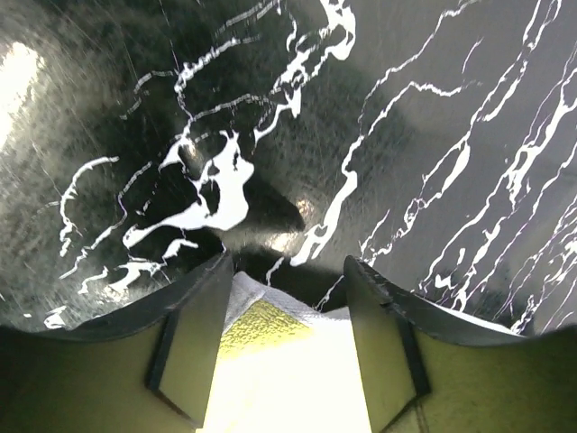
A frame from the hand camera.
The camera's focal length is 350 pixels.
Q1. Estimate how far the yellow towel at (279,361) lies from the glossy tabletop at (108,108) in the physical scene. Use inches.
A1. 5.9 inches

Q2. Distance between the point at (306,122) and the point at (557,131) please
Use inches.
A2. 7.0 inches

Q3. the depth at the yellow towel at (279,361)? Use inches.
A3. 7.7 inches

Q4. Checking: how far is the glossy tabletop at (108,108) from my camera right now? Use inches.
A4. 4.4 inches

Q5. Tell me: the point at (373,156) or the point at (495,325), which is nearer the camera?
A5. the point at (373,156)

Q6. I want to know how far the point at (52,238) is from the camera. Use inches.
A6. 4.7 inches

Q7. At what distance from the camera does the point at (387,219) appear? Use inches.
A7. 7.2 inches

